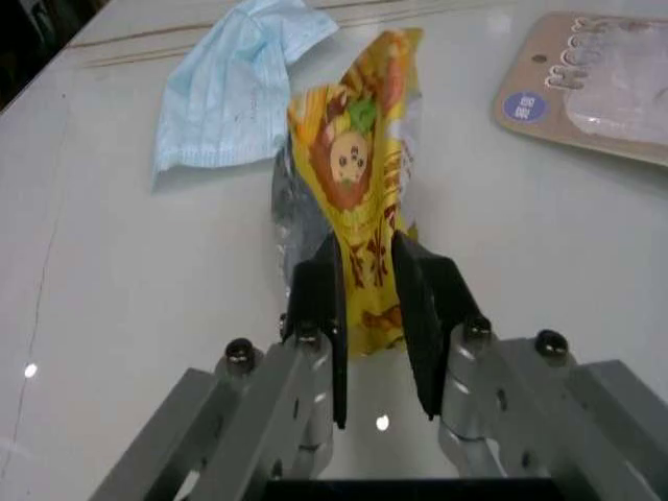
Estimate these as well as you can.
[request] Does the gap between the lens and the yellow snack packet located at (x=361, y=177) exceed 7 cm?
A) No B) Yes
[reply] B)
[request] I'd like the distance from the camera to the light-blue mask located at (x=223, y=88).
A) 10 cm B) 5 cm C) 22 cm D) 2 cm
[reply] C)
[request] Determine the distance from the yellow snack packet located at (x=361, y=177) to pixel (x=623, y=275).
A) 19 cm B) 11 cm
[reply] B)
